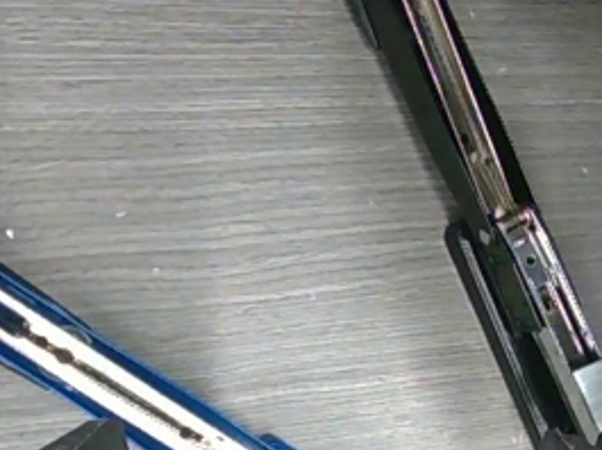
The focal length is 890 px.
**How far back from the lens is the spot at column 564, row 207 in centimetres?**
36.5 cm.

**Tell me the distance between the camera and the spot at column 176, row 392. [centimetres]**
29.0 cm.

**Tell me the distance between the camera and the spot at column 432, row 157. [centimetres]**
34.9 cm.

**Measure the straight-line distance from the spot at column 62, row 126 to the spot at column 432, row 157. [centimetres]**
13.7 cm.

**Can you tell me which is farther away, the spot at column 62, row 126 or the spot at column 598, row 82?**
The spot at column 598, row 82.

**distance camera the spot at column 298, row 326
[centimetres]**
32.8 cm.

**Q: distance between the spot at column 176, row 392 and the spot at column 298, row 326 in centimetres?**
5.8 cm.

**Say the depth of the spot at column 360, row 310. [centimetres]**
33.6 cm.

